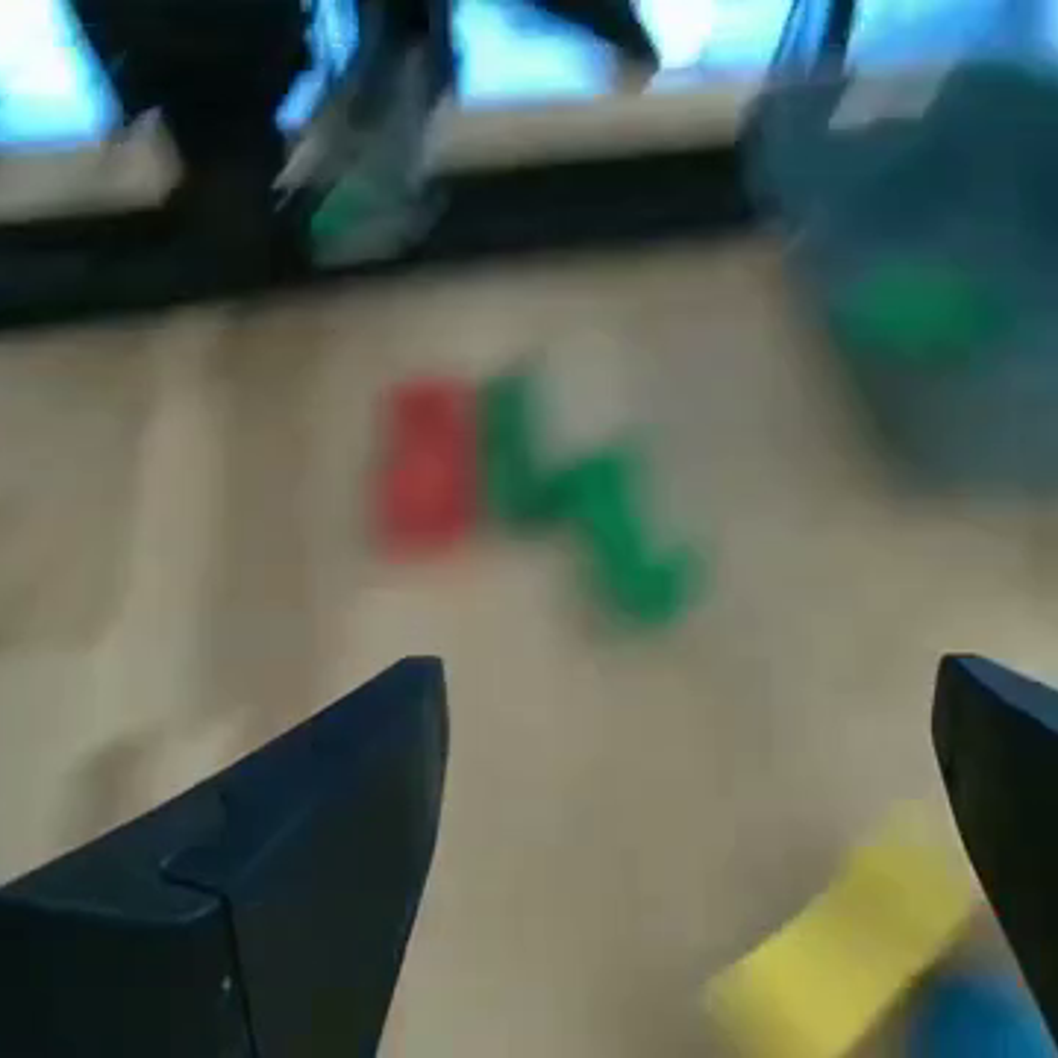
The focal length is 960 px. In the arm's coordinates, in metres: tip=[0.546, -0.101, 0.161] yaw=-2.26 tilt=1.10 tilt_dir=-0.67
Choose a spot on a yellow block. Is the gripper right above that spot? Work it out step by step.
Yellow block: pixel (847, 927)
Going straight down, the gripper lands: below the picture
Offset right in the picture: about 0.040 m
Offset up in the picture: about 0.028 m
Picture right, in the arm's axes = (cos(yaw), sin(yaw)) = (cos(-2.26), sin(-2.26)) = (-0.636, -0.772)
Picture up, in the arm's axes = (-sin(yaw), cos(yaw)) = (0.772, -0.636)
Move = offset right * picture right + offset up * picture up = 0.040 * (-0.636, -0.772) + 0.028 * (0.772, -0.636) = (-0.004, -0.049) m
Target = tip + move = (0.546, -0.101) + (-0.004, -0.049) = (0.542, -0.150) m
Distance to move = sqrt((-0.004)^2 + (-0.049)^2) = 0.049 m
Lined up (within 0.02 m)? 0.049 >= 0.02, so no
